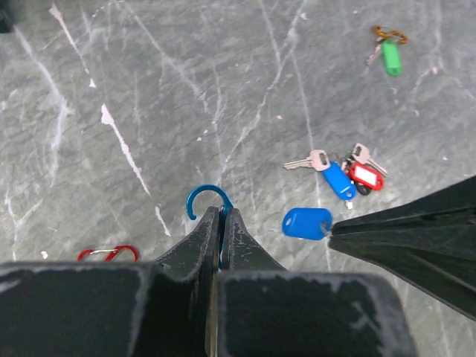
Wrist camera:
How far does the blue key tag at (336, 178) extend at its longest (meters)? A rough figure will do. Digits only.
0.04
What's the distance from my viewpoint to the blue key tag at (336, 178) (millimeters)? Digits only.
319
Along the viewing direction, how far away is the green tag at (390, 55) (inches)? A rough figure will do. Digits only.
15
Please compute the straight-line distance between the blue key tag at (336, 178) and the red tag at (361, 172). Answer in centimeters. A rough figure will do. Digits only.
3
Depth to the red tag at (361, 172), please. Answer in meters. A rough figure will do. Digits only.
0.33
